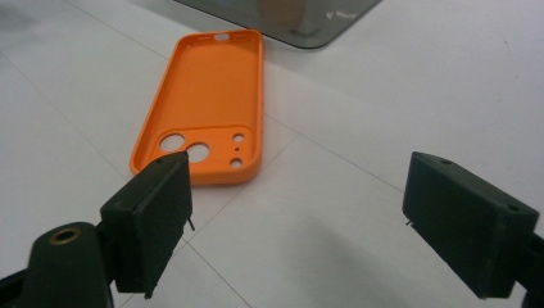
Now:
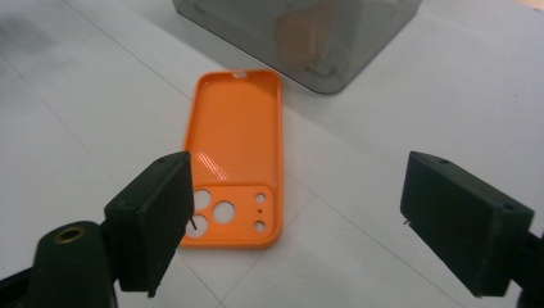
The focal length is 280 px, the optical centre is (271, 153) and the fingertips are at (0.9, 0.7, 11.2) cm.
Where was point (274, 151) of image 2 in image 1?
[254, 98]
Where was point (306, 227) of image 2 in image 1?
[289, 163]
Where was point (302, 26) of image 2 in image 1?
out of view
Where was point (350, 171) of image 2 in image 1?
[337, 112]
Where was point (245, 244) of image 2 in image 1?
[219, 178]
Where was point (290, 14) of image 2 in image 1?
out of view
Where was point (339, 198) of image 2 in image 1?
[325, 135]
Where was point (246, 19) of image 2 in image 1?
out of view
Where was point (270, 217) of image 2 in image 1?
[248, 153]
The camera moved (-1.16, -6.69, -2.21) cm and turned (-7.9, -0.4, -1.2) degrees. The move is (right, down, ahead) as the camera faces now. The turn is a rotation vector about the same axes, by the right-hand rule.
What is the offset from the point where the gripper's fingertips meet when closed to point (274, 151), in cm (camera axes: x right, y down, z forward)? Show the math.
Match in image 1: (254, 98)
Lens distortion: small
Without the rotation = (254, 98) rotated by (7.9, 0.4, 1.2) degrees = (257, 56)
Parallax in y = 56 − 151 = -95 px
Pixels from centre = 56 − 153 = -97 px
Depth = (focal length × move down − pixels from centre × move ahead) ÷ parallax = (280 × (-6.69) − (-97) × (-2.21)) ÷ (-95) = (-1873.2 − 214.37) ÷ (-95) = -2087.57 ÷ (-95) = 22.0 cm
Right of the camera = (x − centre x) × depth ÷ focal length = (274 − 271) × 22.0 ÷ 280 = 0.2 cm
Down from the camera = (y − centre y) × depth ÷ focal length = (151 − 153) × 22.0 ÷ 280 = -0.2 cm
From the fingertips = (right, down, depth) − fingertips = (0.2, -0.2, 22.0) − (0.9, 0.7, 11.2) = (-0.7, -0.9, 10.8) cm
Between the fingers? no
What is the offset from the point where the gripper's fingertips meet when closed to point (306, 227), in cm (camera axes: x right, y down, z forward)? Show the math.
Match in image 1: (289, 163)
Lens distortion: small
Without the rotation = (289, 163) rotated by (7.9, 0.4, 1.2) degrees = (291, 125)
Parallax in y = 125 − 227 = -102 px
Pixels from centre = 125 − 153 = -28 px
Depth = (focal length × move down − pixels from centre × move ahead) ÷ parallax = (280 × (-6.69) − (-28) × (-2.21)) ÷ (-102) = (-1873.2 − 61.88) ÷ (-102) = -1935.08 ÷ (-102) = 19.0 cm
Right of the camera = (x − centre x) × depth ÷ focal length = (306 − 271) × 19.0 ÷ 280 = 2.4 cm
Down from the camera = (y − centre y) × depth ÷ focal length = (227 − 153) × 19.0 ÷ 280 = 5.0 cm
From the fingertips = (right, down, depth) − fingertips = (2.4, 5.0, 19.0) − (0.9, 0.7, 11.2) = (1.5, 4.3, 7.8) cm
Between the fingers? no
